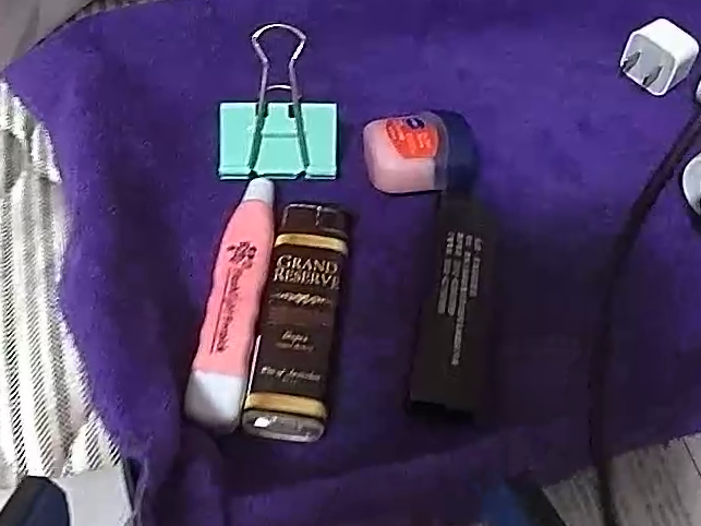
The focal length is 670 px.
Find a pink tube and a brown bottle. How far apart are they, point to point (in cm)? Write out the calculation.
Pink tube: at (228, 307), depth ≈ 19.3 cm
Brown bottle: at (304, 334), depth ≈ 19.1 cm
Difference across the image ≈ 2.3 cm
Depth difference = 19.3 - 19.1 = 0.2 cm
Straight-line distance = √(difference across the image² + depth difference²) = √(2.3² + 0.2²) = 2.3 cm
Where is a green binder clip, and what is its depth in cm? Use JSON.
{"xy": [280, 138], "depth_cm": 23.0}
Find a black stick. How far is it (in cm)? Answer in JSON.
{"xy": [455, 318], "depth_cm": 19.2}
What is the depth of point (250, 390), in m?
0.18
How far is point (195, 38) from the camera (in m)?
0.25
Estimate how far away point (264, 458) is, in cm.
18.0
